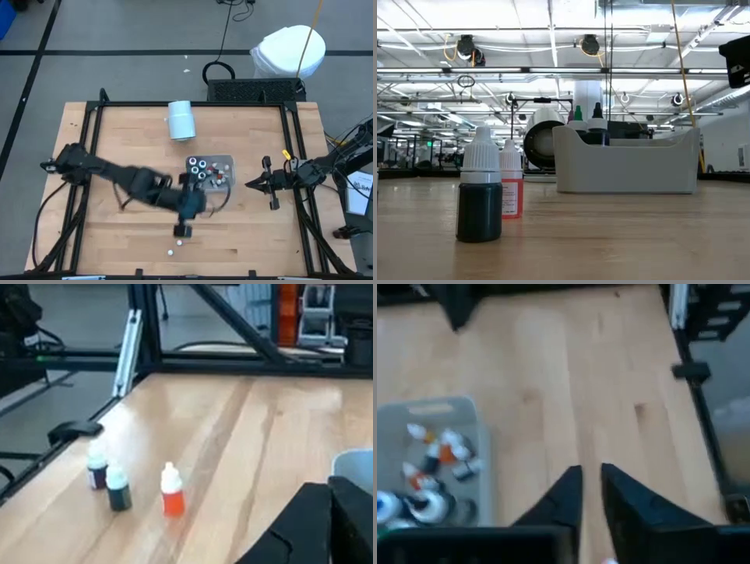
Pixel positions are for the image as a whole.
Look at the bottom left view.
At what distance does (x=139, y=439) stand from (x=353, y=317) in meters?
0.377

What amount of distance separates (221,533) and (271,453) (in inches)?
5.74

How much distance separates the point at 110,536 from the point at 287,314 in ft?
7.322

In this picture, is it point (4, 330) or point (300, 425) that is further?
point (4, 330)

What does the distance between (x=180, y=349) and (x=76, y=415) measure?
2.024m

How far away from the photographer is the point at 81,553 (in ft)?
1.221

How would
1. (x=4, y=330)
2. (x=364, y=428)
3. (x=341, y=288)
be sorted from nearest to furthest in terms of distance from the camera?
(x=364, y=428) < (x=341, y=288) < (x=4, y=330)

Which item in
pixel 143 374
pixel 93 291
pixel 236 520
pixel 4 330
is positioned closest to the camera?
pixel 236 520

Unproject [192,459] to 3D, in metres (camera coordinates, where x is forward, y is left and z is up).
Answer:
(0.490, -0.008, -0.039)

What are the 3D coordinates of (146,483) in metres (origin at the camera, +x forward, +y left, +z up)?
(0.457, 0.037, -0.059)

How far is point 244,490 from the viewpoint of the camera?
42.6 cm

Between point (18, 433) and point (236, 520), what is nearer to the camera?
point (236, 520)

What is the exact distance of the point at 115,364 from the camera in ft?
2.591

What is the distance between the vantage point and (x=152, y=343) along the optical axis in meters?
0.759

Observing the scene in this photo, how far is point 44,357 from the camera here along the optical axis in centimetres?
84.1

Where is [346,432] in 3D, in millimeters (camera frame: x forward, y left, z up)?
(509, -193, -11)

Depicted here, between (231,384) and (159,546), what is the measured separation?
37.6 centimetres

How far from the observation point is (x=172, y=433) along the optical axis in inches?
21.86

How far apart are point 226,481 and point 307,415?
18.4 centimetres

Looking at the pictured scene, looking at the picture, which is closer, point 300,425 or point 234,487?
point 234,487

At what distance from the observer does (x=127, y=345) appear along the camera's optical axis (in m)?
0.721

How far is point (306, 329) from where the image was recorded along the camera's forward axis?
2.265 metres

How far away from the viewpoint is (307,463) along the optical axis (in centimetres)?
45.7
